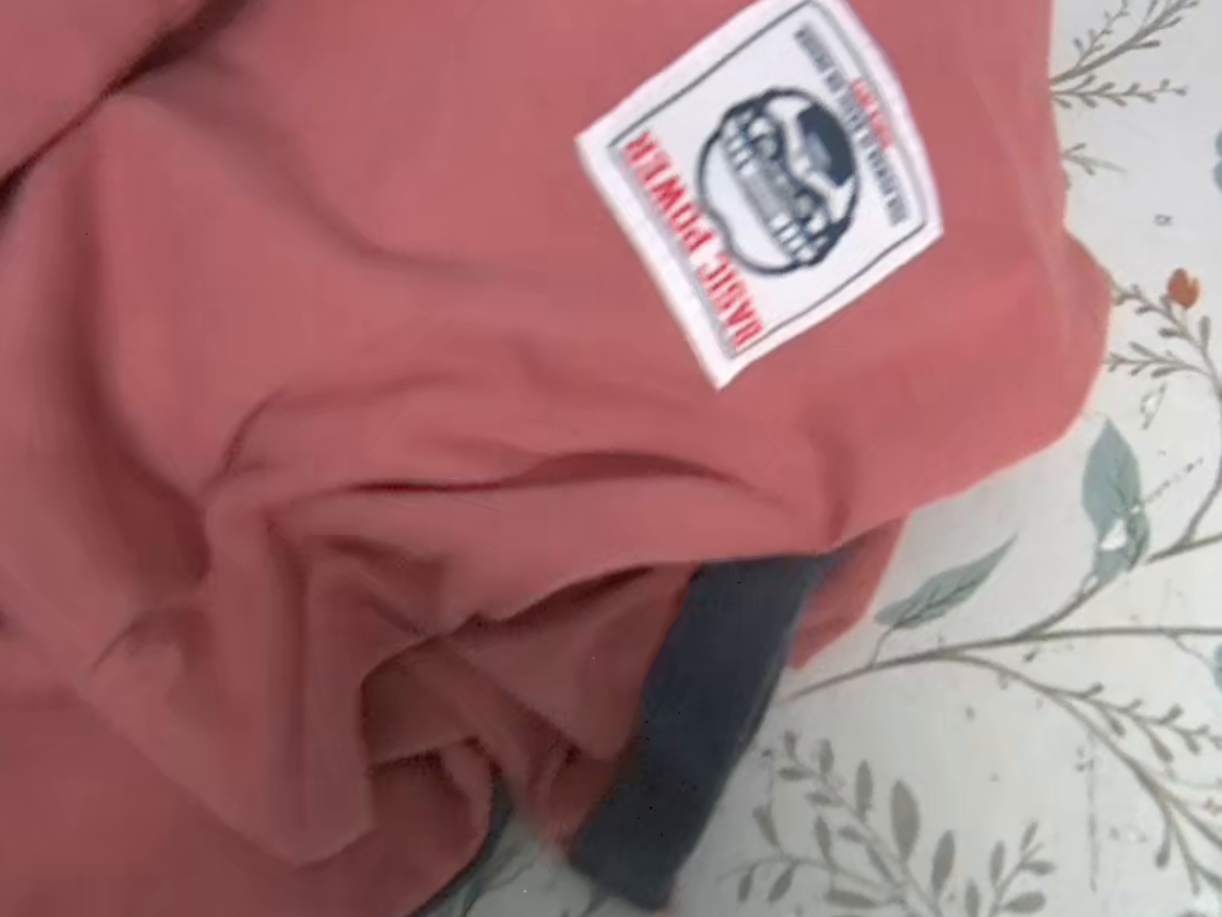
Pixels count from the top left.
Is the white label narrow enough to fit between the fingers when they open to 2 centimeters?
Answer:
no
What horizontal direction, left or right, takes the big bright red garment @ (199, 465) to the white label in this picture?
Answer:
right
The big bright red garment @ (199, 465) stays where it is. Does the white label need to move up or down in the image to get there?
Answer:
down
